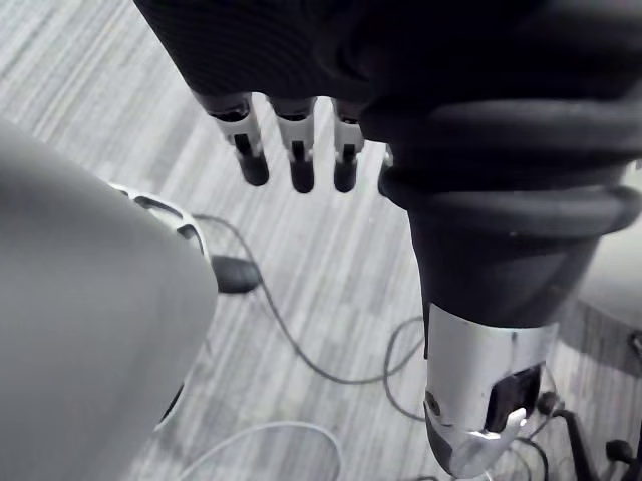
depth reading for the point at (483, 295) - 7 cm
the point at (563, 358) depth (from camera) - 88 cm
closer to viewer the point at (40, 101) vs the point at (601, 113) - the point at (601, 113)
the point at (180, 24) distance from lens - 6 cm
